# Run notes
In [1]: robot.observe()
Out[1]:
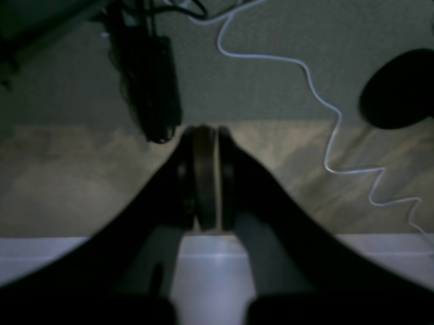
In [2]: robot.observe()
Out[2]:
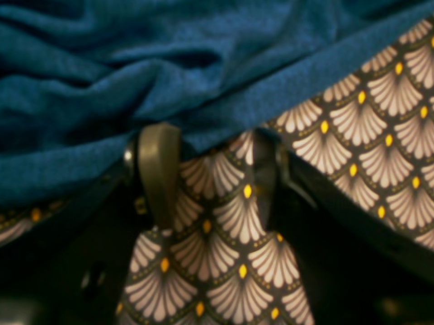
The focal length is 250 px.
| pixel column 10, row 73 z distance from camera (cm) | 9.7 |
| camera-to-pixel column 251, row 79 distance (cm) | 11.7 |
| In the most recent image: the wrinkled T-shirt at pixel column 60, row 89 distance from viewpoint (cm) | 9.6 |
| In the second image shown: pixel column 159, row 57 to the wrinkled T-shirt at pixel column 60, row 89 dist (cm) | 4.2 |
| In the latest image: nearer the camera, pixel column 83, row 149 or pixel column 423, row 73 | pixel column 83, row 149 |
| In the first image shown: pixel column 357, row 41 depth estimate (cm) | 56.2 |
